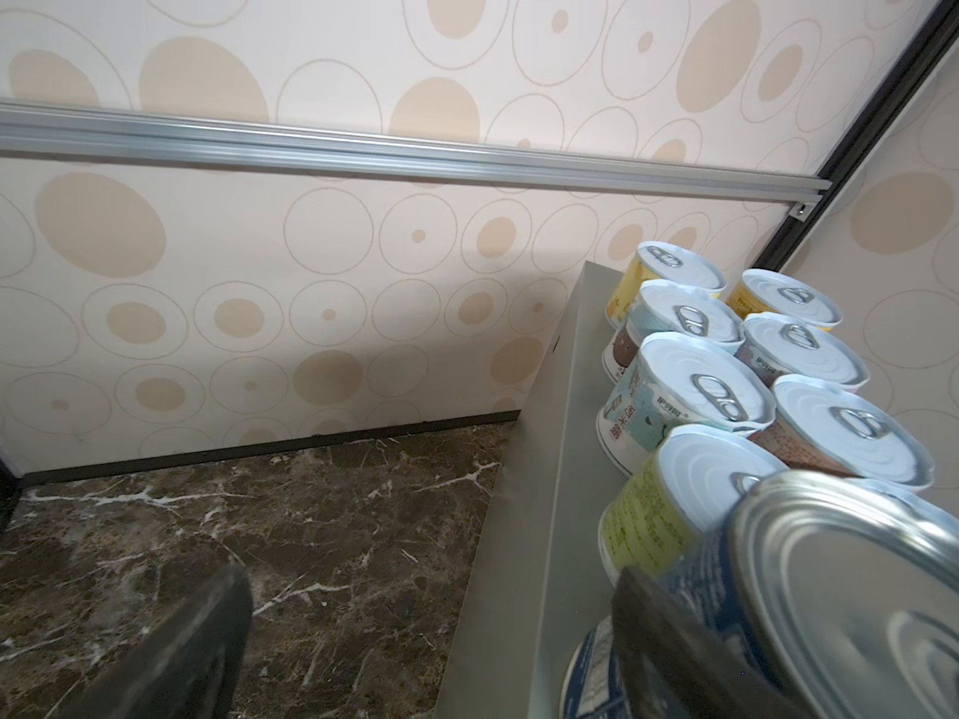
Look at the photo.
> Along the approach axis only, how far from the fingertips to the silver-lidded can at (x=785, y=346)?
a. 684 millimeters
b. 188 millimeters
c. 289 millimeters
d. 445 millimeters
b
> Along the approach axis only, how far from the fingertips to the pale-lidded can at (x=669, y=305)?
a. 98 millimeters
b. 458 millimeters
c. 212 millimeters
c
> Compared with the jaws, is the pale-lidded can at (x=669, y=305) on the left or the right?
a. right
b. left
a
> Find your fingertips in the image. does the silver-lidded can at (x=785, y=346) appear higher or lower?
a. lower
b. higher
b
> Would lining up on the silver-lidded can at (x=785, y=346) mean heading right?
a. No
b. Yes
b
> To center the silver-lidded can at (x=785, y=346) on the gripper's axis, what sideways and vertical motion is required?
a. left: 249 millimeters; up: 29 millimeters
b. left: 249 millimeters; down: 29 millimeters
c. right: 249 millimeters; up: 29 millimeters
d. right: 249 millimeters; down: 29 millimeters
d
